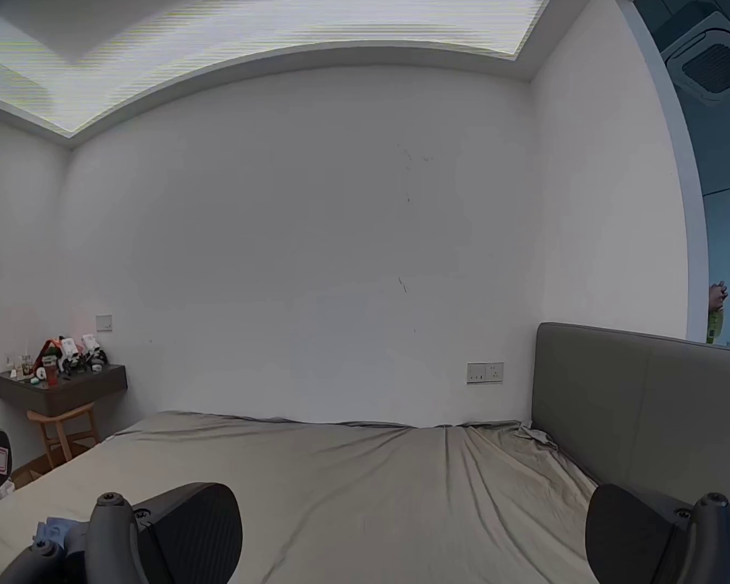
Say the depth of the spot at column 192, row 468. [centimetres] About 88.8cm.
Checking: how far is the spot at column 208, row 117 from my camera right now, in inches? About 59.2in.
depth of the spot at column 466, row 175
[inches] About 54.0in.
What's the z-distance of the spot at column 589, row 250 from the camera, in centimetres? About 95.6cm.
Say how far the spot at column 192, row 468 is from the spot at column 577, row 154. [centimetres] About 191.8cm.
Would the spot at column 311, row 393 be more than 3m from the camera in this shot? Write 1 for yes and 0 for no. 0
